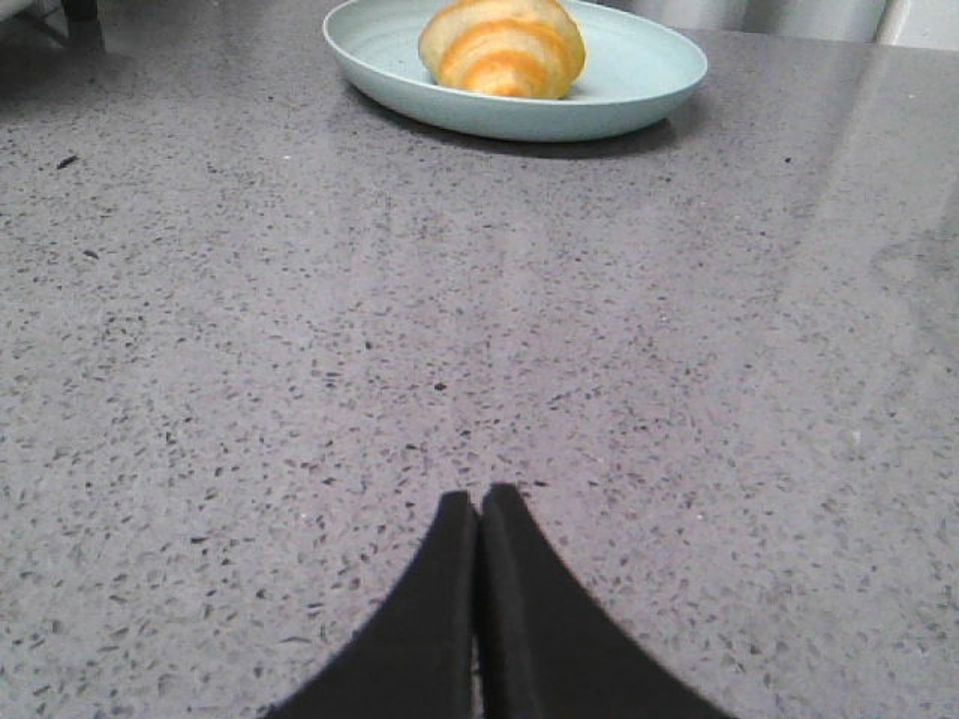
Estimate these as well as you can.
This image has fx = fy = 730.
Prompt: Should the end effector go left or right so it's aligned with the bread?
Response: The bread? right.

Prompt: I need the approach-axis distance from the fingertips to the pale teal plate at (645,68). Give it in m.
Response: Approx. 0.358 m.

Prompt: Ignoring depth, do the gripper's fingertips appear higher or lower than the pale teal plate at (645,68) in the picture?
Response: The gripper's fingertips are lower in the picture.

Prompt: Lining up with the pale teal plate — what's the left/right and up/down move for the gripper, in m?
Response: 0.097 m right and 0.070 m up should do it.

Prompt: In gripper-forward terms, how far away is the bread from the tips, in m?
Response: About 0.274 m.

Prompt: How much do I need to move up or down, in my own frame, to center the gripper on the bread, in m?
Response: Around 0.079 m up, I think.

